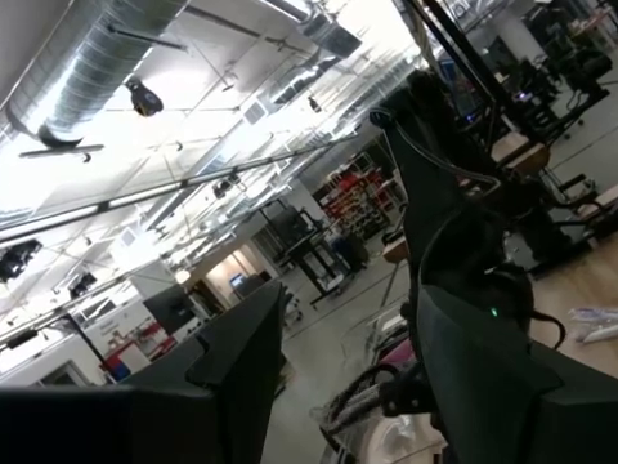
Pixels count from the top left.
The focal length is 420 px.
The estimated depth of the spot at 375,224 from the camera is 5.61 m.
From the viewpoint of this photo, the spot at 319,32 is 4.81 m away.
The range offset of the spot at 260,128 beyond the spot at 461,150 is 5.26 m.
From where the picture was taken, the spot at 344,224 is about 5.65 m away.
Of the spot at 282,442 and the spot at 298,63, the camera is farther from the spot at 298,63.
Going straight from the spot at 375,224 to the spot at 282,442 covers 3.20 m.
